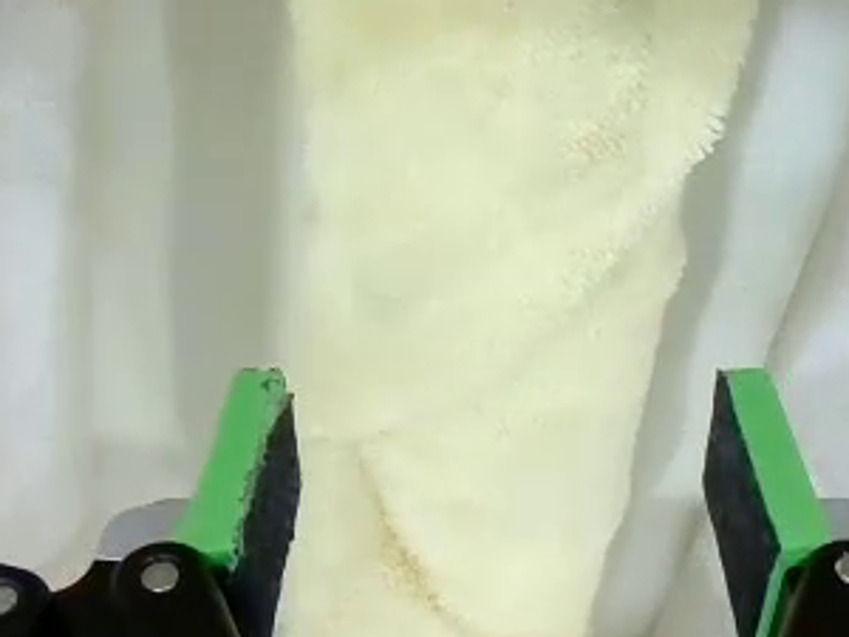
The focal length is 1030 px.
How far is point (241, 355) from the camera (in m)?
0.249
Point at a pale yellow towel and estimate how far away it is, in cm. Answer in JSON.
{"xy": [516, 188], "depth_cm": 14.9}
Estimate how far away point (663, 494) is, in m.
0.281
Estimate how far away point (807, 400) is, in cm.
25.4
